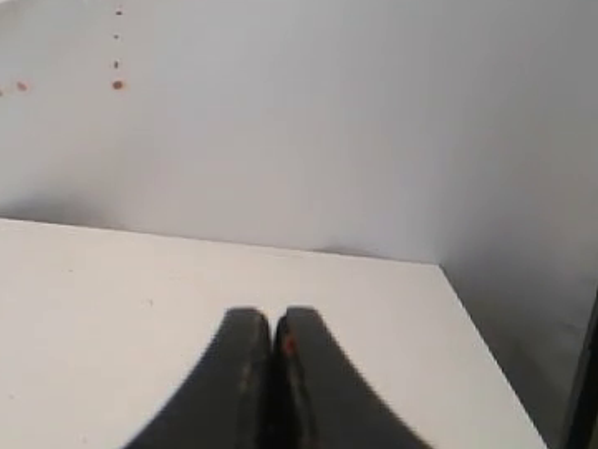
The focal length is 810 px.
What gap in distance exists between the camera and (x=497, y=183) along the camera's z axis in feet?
2.686

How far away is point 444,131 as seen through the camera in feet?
2.586

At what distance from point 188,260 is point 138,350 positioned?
16.0 centimetres

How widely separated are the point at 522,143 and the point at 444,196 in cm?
9.0

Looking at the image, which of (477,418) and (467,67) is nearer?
(477,418)

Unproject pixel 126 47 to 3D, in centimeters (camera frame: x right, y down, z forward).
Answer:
(-15.3, -15.7, 71.2)

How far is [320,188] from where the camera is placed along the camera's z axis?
2.615ft

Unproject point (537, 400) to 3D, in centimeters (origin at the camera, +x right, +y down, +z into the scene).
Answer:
(26.4, 19.4, 94.1)

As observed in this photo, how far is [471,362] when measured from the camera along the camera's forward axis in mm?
680

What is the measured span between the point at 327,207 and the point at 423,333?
16.6cm

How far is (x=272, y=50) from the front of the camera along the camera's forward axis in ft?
2.399

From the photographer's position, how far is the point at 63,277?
677 mm

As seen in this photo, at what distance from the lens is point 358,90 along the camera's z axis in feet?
2.490

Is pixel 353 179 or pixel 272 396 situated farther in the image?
pixel 353 179

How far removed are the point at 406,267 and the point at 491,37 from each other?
0.237 m

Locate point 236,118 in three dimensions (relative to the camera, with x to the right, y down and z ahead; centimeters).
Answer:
(-5.9, -9.9, 75.5)

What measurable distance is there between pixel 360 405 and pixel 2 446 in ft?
1.461

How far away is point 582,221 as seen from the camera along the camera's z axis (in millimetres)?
848

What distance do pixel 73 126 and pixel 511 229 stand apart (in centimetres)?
44.4

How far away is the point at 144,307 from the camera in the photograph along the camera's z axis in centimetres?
65.7

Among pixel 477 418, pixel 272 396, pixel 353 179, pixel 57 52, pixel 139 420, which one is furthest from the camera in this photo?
pixel 353 179

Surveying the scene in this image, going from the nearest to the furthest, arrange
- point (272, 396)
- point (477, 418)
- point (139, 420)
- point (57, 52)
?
point (272, 396)
point (139, 420)
point (477, 418)
point (57, 52)

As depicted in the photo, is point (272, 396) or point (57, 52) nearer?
point (272, 396)
